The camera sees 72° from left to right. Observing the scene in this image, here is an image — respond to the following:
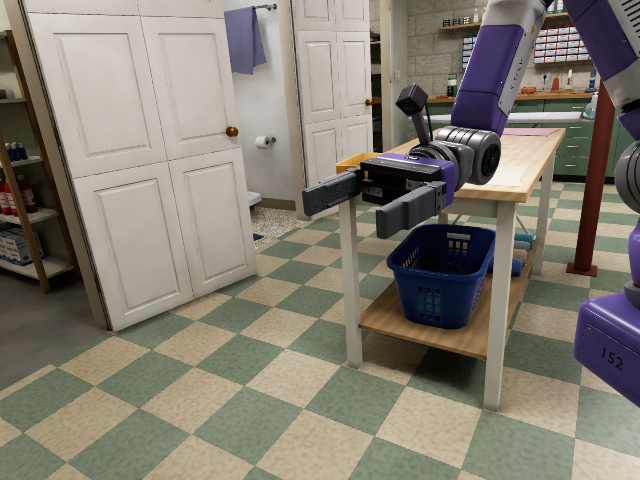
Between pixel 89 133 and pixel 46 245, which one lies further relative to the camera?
pixel 46 245

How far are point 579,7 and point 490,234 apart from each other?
1.606 metres

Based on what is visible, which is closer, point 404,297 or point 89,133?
point 404,297

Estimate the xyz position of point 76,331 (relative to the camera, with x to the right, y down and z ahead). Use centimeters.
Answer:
(-133.9, 50.3, 243.3)

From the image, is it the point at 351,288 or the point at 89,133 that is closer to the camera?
the point at 351,288

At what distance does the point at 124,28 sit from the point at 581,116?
270.1 centimetres

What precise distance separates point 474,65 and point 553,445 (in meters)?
1.437

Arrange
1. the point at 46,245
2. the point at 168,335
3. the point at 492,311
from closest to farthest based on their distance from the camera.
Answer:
the point at 492,311 < the point at 168,335 < the point at 46,245

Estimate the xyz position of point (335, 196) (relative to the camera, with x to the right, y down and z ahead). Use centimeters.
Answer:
(1.7, -4.8, 49.2)

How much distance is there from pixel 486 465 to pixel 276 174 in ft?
10.839

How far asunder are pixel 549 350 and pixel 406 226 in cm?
189.3

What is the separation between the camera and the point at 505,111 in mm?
554

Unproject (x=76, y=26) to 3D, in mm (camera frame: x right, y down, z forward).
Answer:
(-1078, -945, 1958)

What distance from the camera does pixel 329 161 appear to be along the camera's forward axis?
3.924m

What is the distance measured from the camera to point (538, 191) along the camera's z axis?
4.340 metres

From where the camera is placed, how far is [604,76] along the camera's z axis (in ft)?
1.862

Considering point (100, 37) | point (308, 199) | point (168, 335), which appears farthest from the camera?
point (168, 335)

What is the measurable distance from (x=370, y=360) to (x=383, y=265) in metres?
1.049

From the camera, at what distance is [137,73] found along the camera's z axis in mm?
2174

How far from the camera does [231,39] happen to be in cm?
388.0

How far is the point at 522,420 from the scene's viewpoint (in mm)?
1606

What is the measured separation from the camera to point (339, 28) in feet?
12.076

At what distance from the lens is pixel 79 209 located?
2144mm
